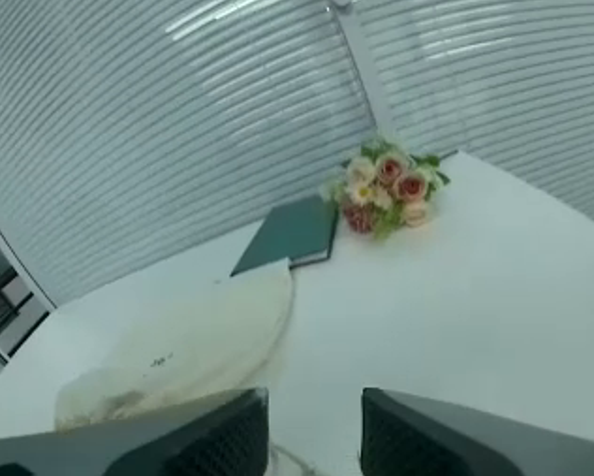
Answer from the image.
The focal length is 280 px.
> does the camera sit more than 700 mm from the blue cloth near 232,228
I can't spot any blue cloth.
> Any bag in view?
Yes
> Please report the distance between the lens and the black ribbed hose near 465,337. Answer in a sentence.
I can't see the black ribbed hose here.
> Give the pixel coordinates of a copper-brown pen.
I don't see a copper-brown pen.
